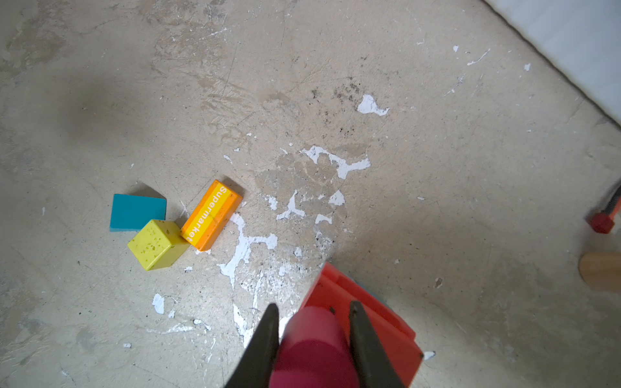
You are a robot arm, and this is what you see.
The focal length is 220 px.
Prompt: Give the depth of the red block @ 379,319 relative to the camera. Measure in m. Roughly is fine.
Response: That's 0.11 m.

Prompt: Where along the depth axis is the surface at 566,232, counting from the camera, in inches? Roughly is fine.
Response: Somewhere near 8 in.

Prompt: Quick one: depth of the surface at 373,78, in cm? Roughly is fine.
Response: I'd estimate 23 cm.

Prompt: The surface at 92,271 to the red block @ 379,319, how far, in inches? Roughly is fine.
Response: Best guess: 11 in.

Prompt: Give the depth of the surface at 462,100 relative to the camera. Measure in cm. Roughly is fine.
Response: The camera is 22 cm from the surface at 462,100.

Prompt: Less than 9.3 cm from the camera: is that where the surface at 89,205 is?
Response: nope

